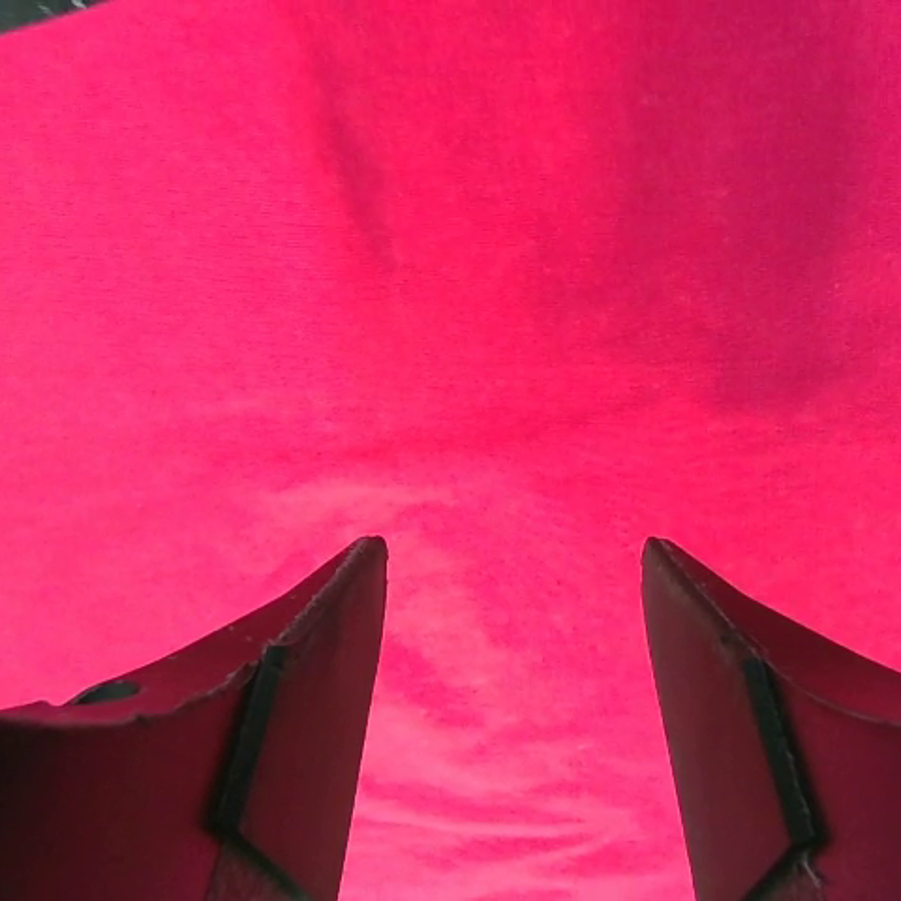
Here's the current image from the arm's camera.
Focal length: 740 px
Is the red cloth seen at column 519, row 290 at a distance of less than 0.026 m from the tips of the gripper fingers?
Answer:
no
